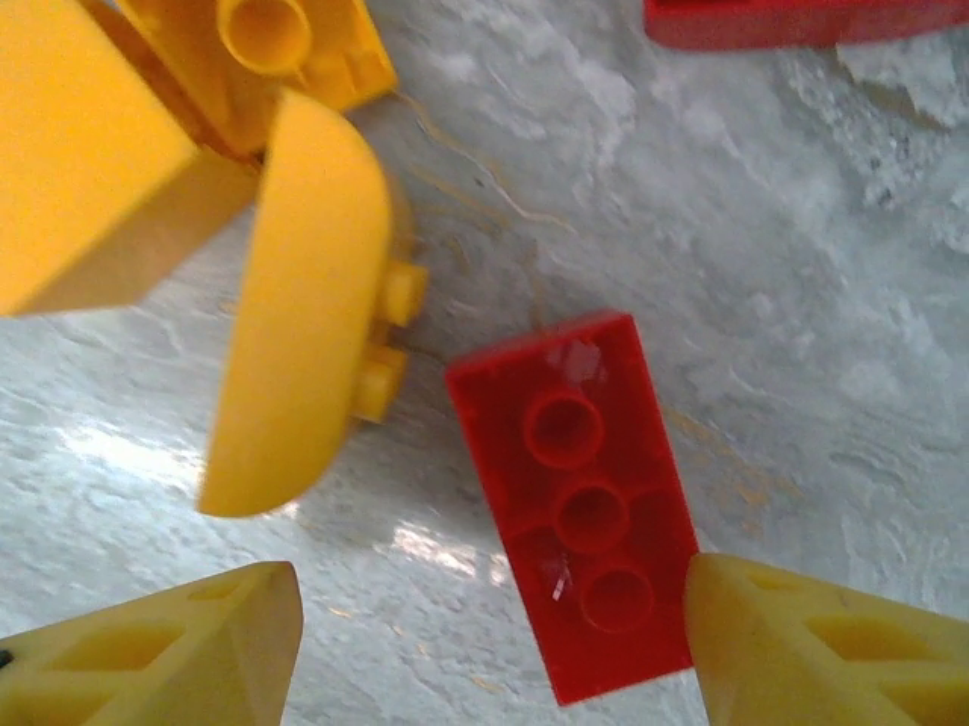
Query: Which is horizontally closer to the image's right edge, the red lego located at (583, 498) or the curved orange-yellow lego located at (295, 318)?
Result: the red lego
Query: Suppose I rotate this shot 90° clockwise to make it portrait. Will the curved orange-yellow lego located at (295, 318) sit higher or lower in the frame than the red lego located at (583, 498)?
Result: higher
